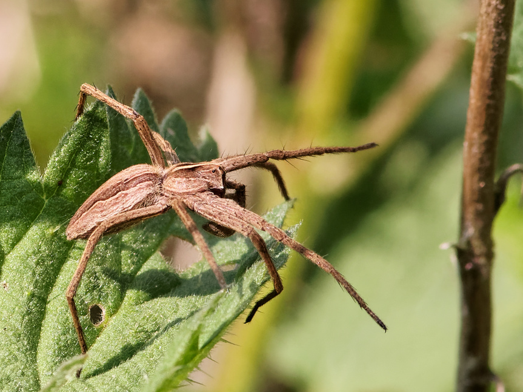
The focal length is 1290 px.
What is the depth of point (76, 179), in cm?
9.4
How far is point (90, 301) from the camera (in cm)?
9.2
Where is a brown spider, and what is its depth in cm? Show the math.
Location: (185, 196)
Edges: (97, 189), (377, 316)
Size in pixels = √((377 - 97)² + (316 - 189)²) = 307 px
True size ≈ 2.4 cm
Distance from the camera = focal length · true size / size in pixels = 1290 · 2.4 / 307 = 10.1 cm
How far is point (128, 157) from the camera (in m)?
0.098
